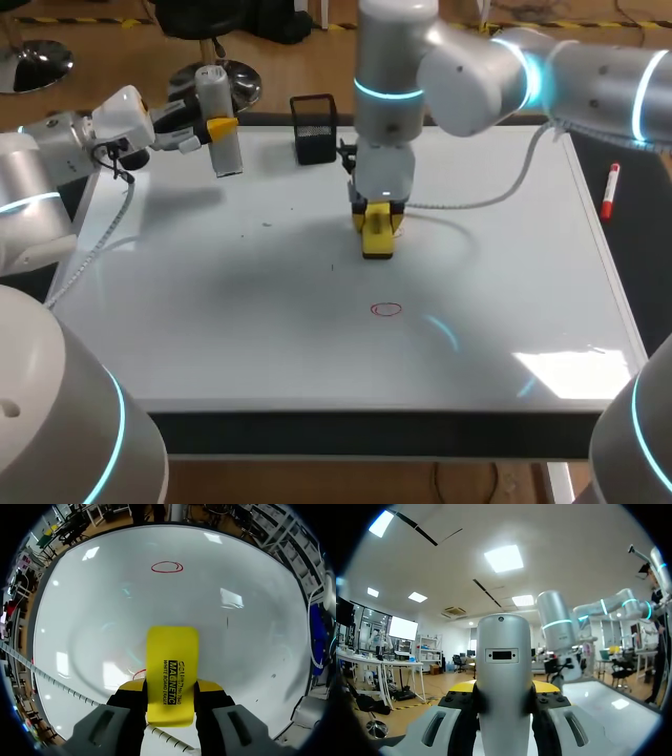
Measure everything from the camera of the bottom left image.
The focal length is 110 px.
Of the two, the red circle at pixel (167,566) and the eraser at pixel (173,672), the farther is the red circle.
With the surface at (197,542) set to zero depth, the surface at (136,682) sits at -8 centimetres.
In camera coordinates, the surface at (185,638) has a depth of 10 centimetres.
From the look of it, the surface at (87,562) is 16 centimetres from the camera.
